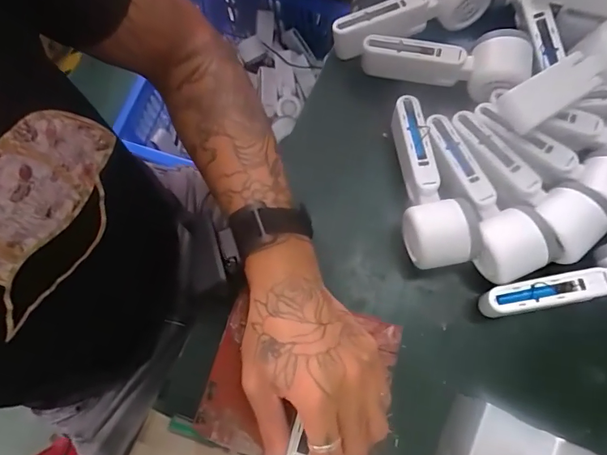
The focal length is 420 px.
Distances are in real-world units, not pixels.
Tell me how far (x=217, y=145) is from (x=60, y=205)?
0.12 metres

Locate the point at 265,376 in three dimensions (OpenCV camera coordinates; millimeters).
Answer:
(-25, 99, 280)

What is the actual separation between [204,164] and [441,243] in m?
0.21

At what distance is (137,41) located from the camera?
1.027 ft

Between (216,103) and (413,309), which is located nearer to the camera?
(216,103)

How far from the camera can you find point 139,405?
1.648ft

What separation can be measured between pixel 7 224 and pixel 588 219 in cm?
44.3

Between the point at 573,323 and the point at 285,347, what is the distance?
0.27 m

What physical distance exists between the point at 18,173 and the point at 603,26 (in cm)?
48.4

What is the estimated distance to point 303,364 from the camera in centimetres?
27.2

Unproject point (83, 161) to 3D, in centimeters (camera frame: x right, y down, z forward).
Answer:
(-15.9, -4.8, 30.6)

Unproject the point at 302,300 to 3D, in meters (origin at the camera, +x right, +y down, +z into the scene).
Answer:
(-0.001, 0.051, 0.294)

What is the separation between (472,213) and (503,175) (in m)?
0.05

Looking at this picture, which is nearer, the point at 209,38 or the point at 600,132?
the point at 209,38

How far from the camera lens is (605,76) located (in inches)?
15.15

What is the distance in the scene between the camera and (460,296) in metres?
0.39

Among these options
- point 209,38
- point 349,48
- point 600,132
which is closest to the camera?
point 209,38

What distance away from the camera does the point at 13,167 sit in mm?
252

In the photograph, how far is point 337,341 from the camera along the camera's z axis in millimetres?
283

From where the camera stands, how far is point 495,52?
1.356 ft

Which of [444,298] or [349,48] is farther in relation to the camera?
[349,48]

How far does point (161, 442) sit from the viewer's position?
0.37 metres

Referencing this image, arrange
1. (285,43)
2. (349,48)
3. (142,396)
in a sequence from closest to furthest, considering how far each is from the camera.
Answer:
(349,48), (142,396), (285,43)
